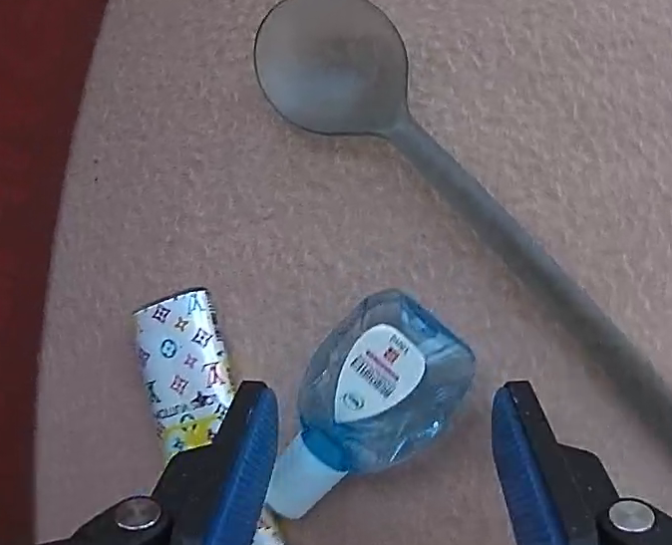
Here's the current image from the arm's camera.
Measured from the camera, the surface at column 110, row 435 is 15.7 cm away.
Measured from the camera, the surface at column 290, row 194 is 15.2 cm away.
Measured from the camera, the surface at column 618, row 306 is 12.6 cm away.
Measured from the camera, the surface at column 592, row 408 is 12.4 cm away.
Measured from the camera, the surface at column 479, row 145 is 14.1 cm away.
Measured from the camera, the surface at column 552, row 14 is 14.0 cm away.
